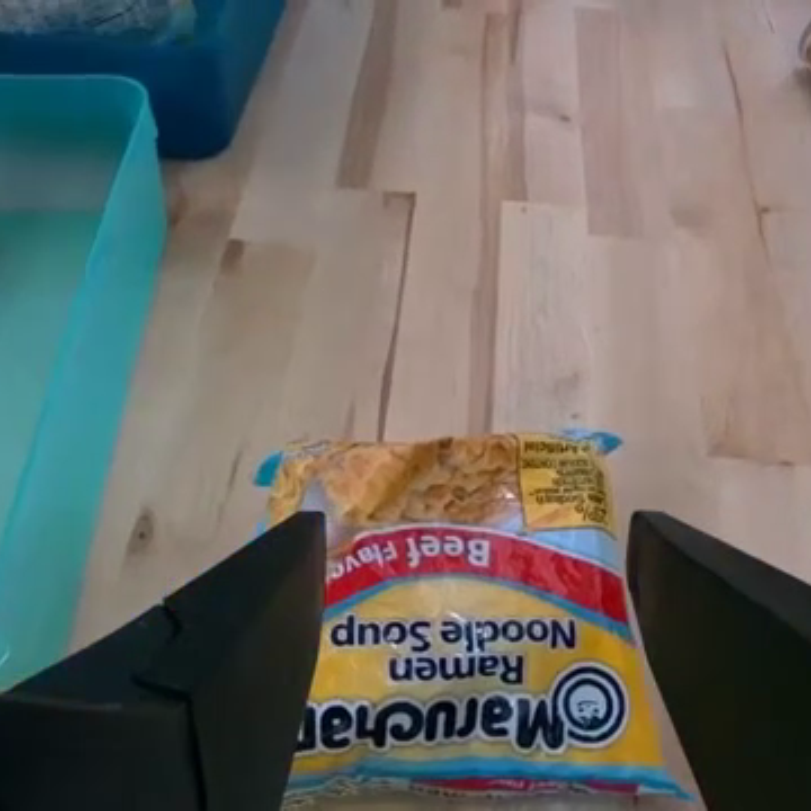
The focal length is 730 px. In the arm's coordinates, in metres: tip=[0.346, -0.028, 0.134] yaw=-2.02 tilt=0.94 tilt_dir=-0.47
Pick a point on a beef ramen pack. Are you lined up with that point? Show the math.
Beef ramen pack: at (465, 654)
Where the gripper would land if lowered vertically: (444, 700)
Error right in the picture ≈ 0.006 m
Error up in the picture ≈ 0.011 m
Picture right, in the arm's axes = (cos(yaw), sin(yaw)) = (cos(-2.02), sin(-2.02)) = (-0.434, -0.901)
Picture up, in the arm's axes = (-sin(yaw), cos(yaw)) = (0.901, -0.434)
Move = error right × picture right + error up × picture up = 0.006 × (-0.434, -0.901) + 0.011 × (0.901, -0.434) = (0.007, -0.010) m
Target = tip + move = (0.346, -0.028) + (0.007, -0.010) = (0.353, -0.038) m
Distance to move = √(0.007² + (-0.010)²) = 0.012 m
Lined up (within 0.02 m)? 0.012 < 0.02, so yes
